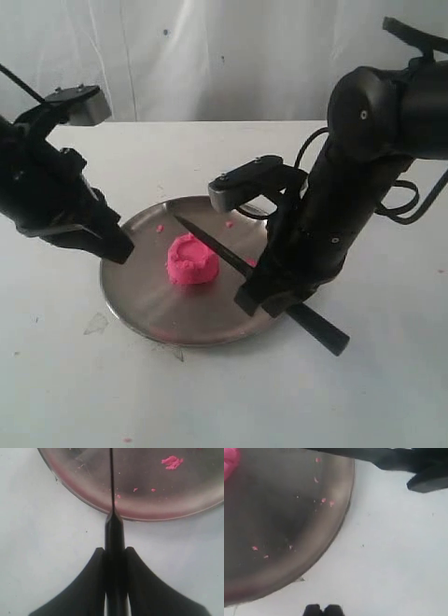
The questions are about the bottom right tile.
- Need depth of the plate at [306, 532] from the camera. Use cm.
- 28.3 cm
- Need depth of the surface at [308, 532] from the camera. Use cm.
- 28.3 cm
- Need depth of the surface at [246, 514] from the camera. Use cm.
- 26.5 cm
